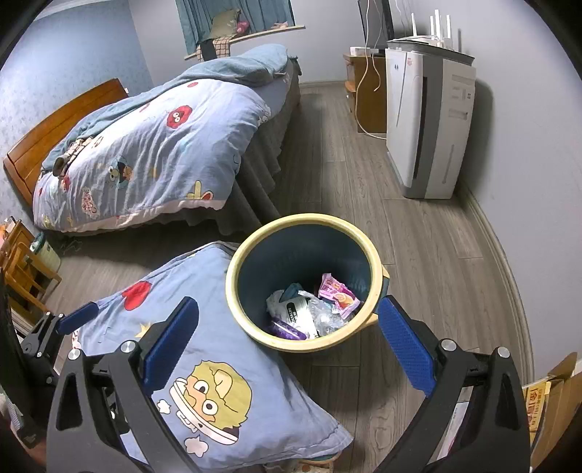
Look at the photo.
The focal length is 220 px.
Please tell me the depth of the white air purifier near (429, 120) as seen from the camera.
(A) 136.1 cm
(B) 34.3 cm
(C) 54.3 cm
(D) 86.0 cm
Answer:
C
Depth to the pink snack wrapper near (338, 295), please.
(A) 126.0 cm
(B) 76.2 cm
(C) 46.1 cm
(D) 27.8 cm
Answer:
C
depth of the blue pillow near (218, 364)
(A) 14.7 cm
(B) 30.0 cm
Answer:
B
